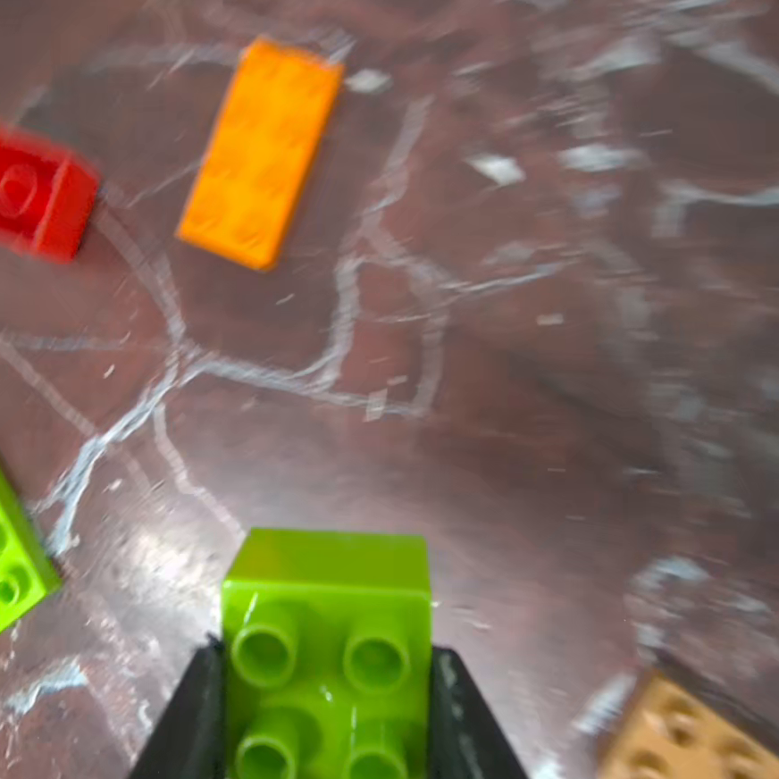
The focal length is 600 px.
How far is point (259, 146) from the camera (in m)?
0.195
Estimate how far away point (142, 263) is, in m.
0.211
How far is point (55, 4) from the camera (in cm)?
22.5
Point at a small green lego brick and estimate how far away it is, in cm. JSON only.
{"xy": [328, 598], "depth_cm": 8.8}
